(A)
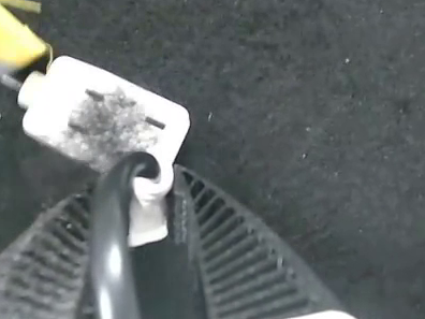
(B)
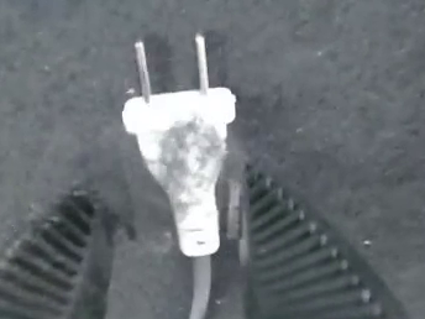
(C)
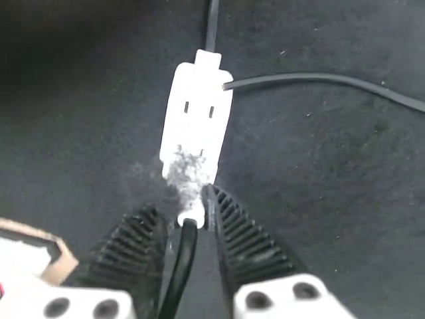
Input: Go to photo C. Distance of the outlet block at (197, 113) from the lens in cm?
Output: 13.8cm
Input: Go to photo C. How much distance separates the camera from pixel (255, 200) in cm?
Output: 18.6cm
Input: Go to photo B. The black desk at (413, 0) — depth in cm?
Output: 12.0cm
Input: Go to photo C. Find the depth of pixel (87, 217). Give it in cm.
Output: 19.1cm
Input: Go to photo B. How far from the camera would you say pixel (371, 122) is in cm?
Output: 13.4cm
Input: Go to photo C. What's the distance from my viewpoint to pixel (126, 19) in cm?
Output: 14.1cm
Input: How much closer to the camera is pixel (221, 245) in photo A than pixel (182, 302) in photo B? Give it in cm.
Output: 5.4cm
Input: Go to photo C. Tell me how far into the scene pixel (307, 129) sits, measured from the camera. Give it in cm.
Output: 16.6cm
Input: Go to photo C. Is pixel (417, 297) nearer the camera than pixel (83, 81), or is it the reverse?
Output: pixel (83, 81)
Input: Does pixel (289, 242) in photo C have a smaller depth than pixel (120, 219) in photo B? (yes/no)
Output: no
